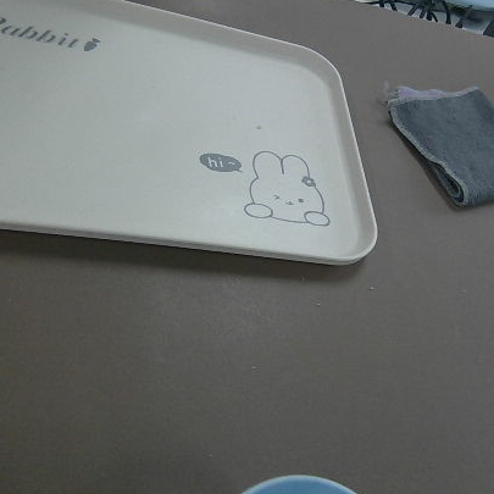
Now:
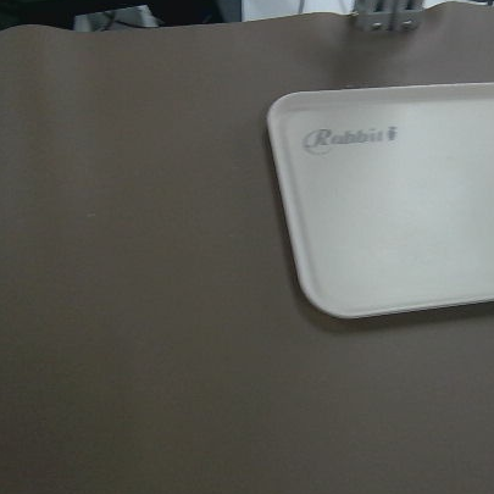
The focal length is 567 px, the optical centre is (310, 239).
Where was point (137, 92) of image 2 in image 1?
out of view
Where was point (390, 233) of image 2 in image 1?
[24, 139]
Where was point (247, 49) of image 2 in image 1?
out of view
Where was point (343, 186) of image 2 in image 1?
out of view
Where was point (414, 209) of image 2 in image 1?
[75, 123]
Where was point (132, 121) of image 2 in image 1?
out of view
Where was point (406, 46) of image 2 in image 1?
out of view
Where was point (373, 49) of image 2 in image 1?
out of view
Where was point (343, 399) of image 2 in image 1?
out of view
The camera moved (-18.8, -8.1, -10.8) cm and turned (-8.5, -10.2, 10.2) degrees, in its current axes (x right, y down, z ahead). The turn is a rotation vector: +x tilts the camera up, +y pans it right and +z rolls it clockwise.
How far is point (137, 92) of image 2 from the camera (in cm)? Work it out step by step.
In image 1: out of view, so can't triangulate
Estimated depth ≈ 51.2 cm
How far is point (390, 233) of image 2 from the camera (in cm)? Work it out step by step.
In image 1: (24, 139)
Lens distortion: small
With the camera's turn undone = (24, 139) rotated by (8.5, 10.2, -10.2) degrees = (115, 102)
Shift in x = 115 - 390 = -275 px
Pixels from centre = 115 - 310 = -195 px
Depth = (focal length × move right - pixels from centre × move ahead) / shift = (567 × (-18.8) - (-195) × (-10.8)) / (-275) = (-10659.6 - 2106) / (-275) = -12765.6 / (-275) = 46.4 cm
